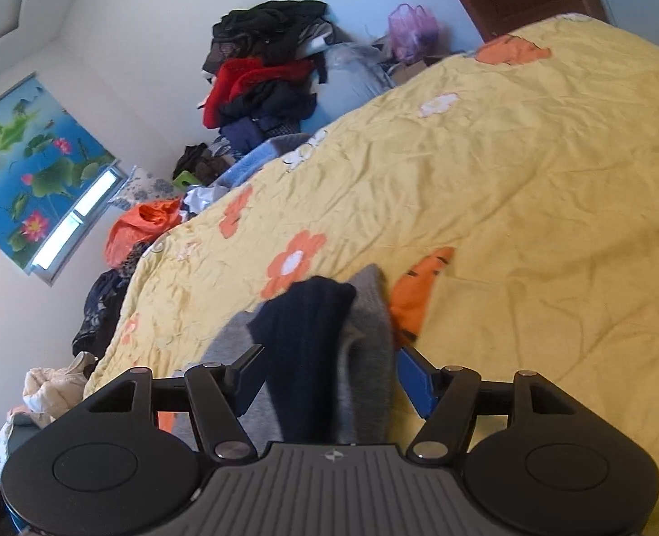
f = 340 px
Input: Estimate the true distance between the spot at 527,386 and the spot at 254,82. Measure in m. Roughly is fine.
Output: The distance is about 1.8m.
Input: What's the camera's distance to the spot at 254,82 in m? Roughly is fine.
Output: Close to 1.5m.
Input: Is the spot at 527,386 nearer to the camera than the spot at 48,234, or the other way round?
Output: The nearer one is the spot at 527,386.
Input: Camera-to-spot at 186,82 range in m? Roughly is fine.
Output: It's about 2.2m away.
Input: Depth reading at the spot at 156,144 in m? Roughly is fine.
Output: It's about 2.6m away.
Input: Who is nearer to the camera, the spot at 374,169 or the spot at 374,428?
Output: The spot at 374,428.
